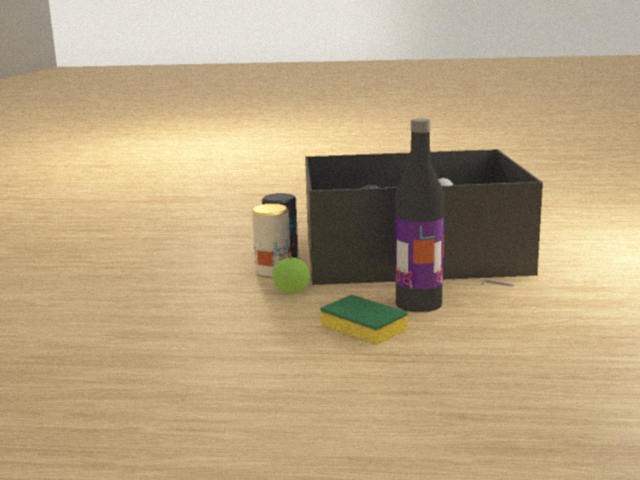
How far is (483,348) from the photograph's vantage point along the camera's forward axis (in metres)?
1.125

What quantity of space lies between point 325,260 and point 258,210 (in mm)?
153

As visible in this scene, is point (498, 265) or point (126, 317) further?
point (498, 265)

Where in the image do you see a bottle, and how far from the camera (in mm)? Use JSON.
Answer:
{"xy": [419, 228], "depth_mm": 1214}

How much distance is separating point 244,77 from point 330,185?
335.9 cm

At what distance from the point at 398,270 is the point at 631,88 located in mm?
3009

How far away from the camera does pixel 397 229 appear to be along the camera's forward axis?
48.87 inches

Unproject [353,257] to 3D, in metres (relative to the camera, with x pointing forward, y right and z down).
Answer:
(1.375, 0.058, 0.030)

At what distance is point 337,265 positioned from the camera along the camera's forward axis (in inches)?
54.25

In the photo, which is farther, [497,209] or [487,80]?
[487,80]

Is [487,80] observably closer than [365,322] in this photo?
No

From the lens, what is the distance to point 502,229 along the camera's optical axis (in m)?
1.371

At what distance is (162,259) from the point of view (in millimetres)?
1546

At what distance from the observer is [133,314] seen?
1283 mm

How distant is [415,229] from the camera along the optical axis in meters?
1.216

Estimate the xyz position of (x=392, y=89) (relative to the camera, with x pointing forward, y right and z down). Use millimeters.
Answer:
(4051, 372, -772)

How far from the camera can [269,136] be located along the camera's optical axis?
283.3 centimetres

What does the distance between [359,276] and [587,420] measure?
1.763 ft
